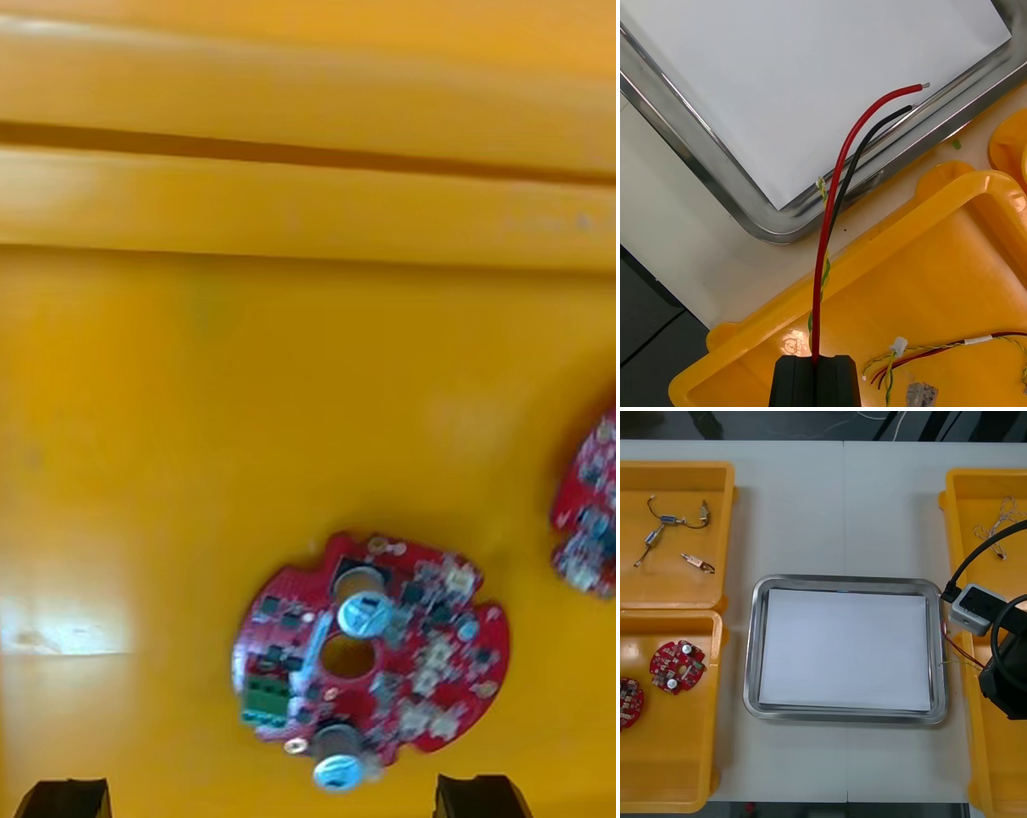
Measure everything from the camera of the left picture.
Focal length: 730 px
1. What's the range from the camera to the circuit board @ (368, 663)?
24.1 centimetres.
2. From the camera's point of view, is pixel (322, 369) or pixel (353, 85) farther away?
Pixel (322, 369).
3. As seen in the photo, which lies farther from the camera: pixel (345, 66) or pixel (99, 251)?
Pixel (99, 251).
4. Less than 10 centimetres between the lens and pixel (486, 521)? Yes or no?
No.
5. How far apart, point to point, are the circuit board @ (368, 663) and pixel (486, 521)?
6.3 centimetres.
6. Depth estimate for pixel (141, 764), please.
24.4 centimetres.
7. Quick one: depth of pixel (615, 376)?
22.4 centimetres.
